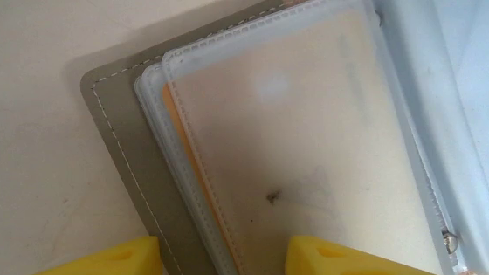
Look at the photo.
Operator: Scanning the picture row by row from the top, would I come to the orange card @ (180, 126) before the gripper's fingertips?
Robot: yep
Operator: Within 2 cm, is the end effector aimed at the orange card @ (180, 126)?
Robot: nope
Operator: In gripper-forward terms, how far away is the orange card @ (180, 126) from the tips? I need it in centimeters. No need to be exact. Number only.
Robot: 2
